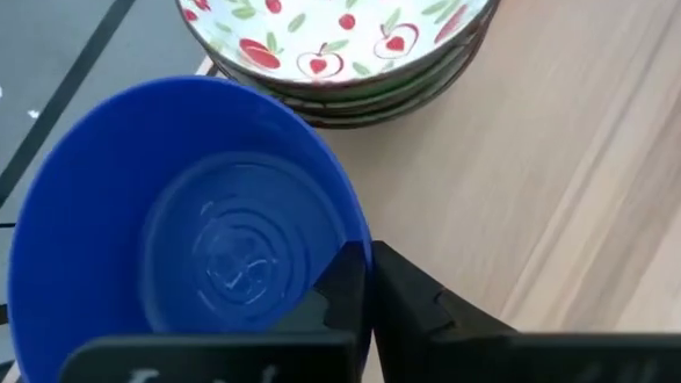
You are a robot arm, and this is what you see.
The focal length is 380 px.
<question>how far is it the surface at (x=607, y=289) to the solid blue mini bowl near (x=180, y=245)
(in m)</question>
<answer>0.230 m</answer>
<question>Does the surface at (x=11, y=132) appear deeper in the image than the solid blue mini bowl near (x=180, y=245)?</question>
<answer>Yes</answer>
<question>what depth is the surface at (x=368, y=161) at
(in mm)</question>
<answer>200 mm</answer>
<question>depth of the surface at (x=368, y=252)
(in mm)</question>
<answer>93 mm</answer>
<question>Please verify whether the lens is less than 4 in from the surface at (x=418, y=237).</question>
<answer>No</answer>
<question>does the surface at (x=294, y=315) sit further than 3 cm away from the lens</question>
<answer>Yes</answer>
